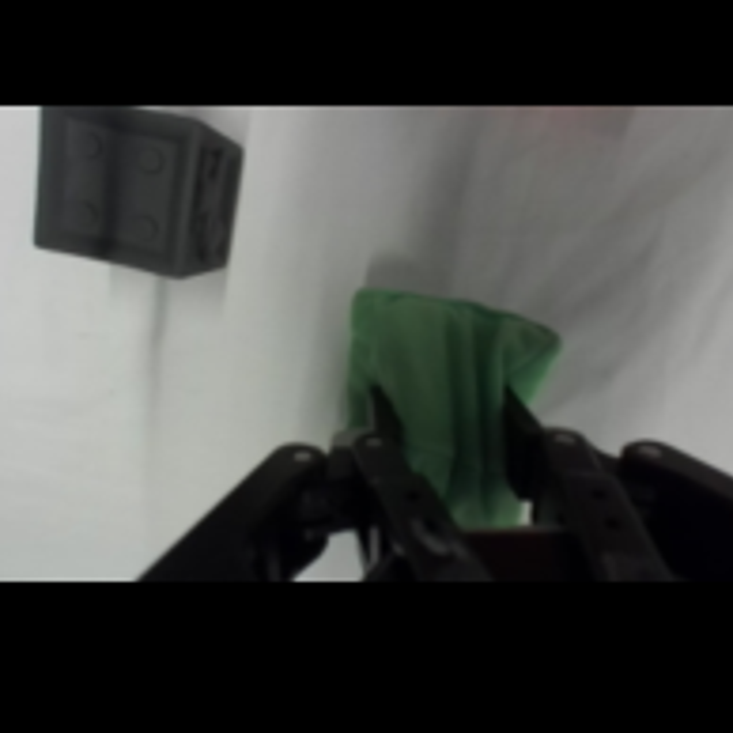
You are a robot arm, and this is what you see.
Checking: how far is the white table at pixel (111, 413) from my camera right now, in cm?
23.9 cm
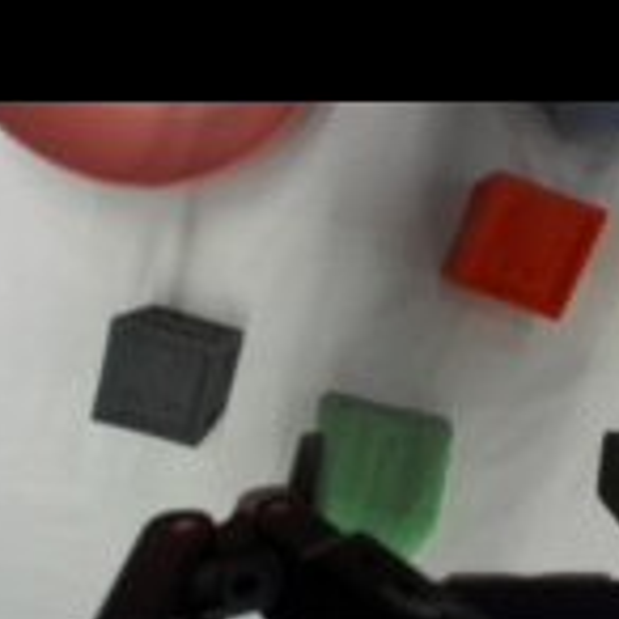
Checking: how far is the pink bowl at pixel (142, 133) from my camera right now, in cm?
29.6 cm
